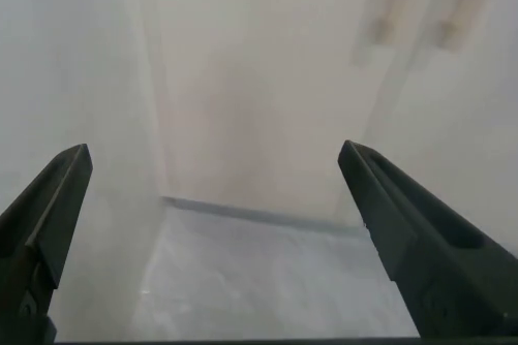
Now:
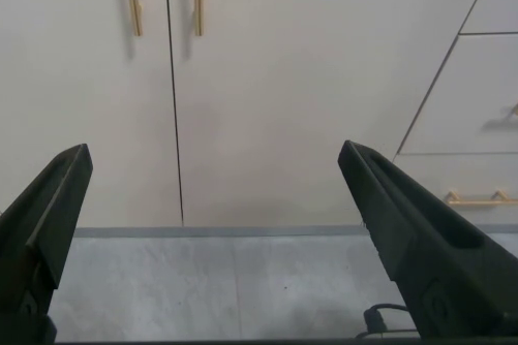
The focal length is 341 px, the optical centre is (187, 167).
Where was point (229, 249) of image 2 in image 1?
[370, 250]
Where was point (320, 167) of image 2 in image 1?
[506, 186]
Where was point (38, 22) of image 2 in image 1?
[287, 27]
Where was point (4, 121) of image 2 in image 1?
[216, 108]
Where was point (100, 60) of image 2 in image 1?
[328, 64]
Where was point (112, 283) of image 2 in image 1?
[259, 263]
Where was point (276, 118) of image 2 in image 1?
[479, 133]
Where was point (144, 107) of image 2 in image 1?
[349, 110]
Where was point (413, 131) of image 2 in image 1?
out of view
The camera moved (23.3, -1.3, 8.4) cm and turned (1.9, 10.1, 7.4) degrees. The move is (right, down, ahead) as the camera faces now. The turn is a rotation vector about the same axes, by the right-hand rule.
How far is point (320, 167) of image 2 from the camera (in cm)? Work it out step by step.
In image 1: (506, 186)
Lens distortion: too large to triangulate
Depth by eye ≈ 64.4 cm
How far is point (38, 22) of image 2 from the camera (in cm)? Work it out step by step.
In image 1: (287, 27)
Lens distortion: small
With the camera's turn undone = (287, 27) rotated by (-1.9, -10.1, -7.4) degrees = (207, 37)
Disparity in x = 207 − 38 = 169 px
Pixels from centre = 207 − 187 = 20 px
Depth = (focal length × move right − pixels from centre × move ahead) ÷ disparity = (341 × 23.3 − 20 × 8.4) ÷ 169 = (7945.3 − 168) ÷ 169 = 7777.3 ÷ 169 = 46.0 cm
